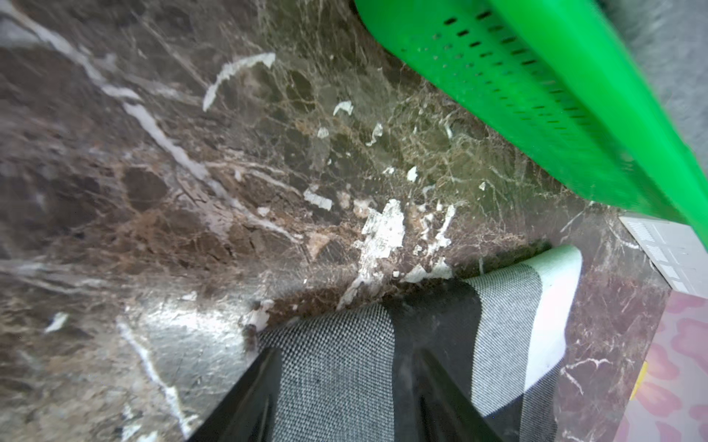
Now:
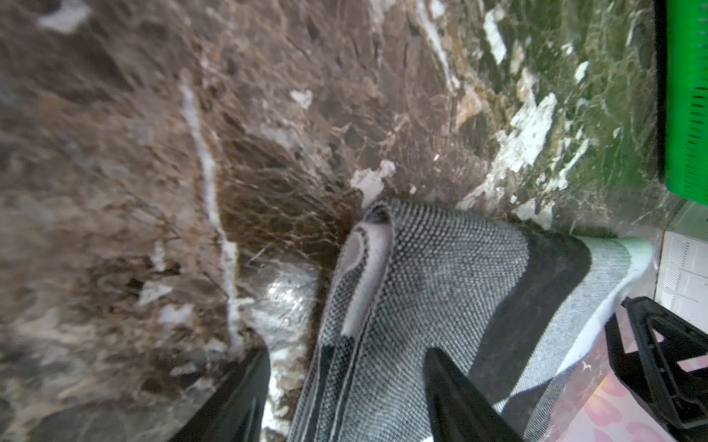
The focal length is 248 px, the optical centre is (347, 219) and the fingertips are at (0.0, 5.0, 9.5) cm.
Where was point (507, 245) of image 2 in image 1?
[367, 330]
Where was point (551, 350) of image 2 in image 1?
[498, 374]
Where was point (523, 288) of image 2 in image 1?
[404, 349]
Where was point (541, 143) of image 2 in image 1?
[401, 230]
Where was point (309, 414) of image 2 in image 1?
out of view
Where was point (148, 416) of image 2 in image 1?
out of view
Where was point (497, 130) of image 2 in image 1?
[351, 242]
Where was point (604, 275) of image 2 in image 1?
[508, 304]
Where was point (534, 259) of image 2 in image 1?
[401, 329]
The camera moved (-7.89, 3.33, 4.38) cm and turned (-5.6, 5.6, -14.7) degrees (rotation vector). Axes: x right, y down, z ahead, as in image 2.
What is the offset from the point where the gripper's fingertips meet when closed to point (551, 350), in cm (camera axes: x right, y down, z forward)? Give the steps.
Match in image 1: (498, 374)
Lens distortion: small
With the camera's turn undone = (498, 374) rotated by (5.6, -5.6, 14.7) degrees = (423, 363)
Shift in x = 423 - 551 = -128 px
Pixels from centre = 423 - 347 = 76 px
Depth = (focal length × move right - pixels from centre × move ahead) / shift = (248 × (-7.89) - 76 × 4.38) / (-128) = (-1956.72 - 332.88) / (-128) = -2289.6 / (-128) = 17.9 cm
Right of the camera ≈ 14.9 cm
Down from the camera ≈ 8.9 cm
From the fingertips = (right, down, depth) - fingertips = (14.9, 8.9, 17.9) - (0.0, 5.0, 9.5) = (14.9, 3.9, 8.4) cm
Would closing now pinch that exact spot? no
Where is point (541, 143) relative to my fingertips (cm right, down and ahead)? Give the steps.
Match in image 1: (401, 230)
Lens distortion: small
With the camera's turn undone = (401, 230) rotated by (5.6, -5.6, 14.7) degrees = (375, 216)
Shift in x = 375 - 541 = -166 px
Pixels from centre = 375 - 347 = 28 px
Depth = (focal length × move right - pixels from centre × move ahead) / shift = (248 × (-7.89) - 28 × 4.38) / (-166) = (-1956.72 - 122.64) / (-166) = -2079.36 / (-166) = 12.5 cm
Right of the camera ≈ 9.8 cm
Down from the camera ≈ -3.6 cm
From the fingertips = (right, down, depth) - fingertips = (9.8, -3.6, 12.5) - (0.0, 5.0, 9.5) = (9.8, -8.6, 3.0) cm
Would closing now pinch that exact spot? no
